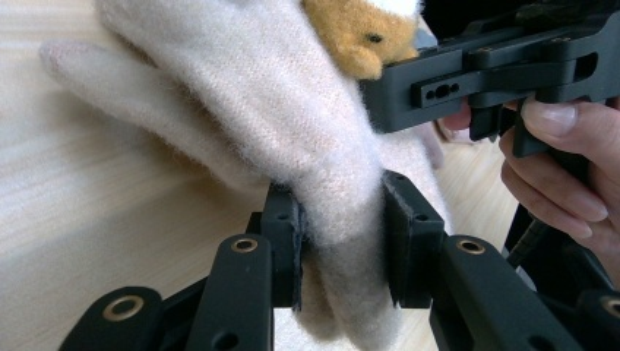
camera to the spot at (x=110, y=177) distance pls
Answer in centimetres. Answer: 12.9 centimetres
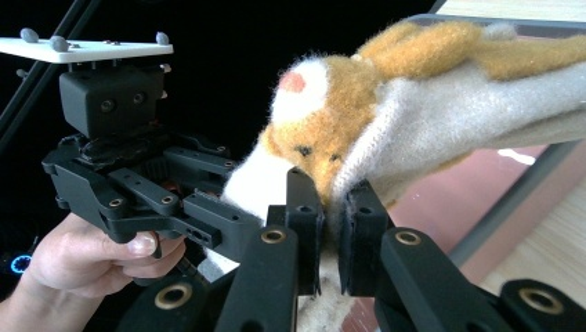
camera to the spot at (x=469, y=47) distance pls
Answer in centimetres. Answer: 9.5 centimetres
